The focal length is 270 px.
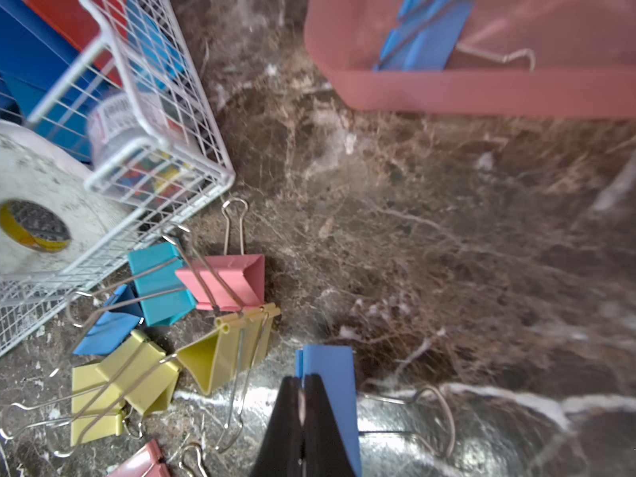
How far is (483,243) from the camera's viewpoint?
13.3 cm

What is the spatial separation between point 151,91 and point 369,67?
12.8cm

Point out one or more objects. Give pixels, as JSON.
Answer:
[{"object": "blue clip", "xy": [331, 371]}]

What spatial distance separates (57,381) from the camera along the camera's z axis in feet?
0.752

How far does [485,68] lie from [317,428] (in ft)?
0.536

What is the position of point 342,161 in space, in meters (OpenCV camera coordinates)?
(0.014, -0.042, 0.158)

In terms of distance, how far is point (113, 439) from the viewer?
201 mm

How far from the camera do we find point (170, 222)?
18.8 centimetres

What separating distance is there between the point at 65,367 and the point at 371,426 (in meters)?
0.275

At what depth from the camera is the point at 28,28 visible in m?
0.149

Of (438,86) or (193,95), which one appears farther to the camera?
(193,95)

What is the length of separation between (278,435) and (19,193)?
0.201 m

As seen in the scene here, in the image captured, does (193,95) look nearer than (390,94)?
No

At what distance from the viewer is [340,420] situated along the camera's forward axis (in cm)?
8.7

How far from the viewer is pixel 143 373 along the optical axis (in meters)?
0.175

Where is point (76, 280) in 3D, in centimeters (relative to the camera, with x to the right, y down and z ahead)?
(-19.2, 3.1, 19.6)

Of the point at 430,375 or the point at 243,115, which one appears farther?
the point at 243,115

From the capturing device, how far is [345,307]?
5.94 inches
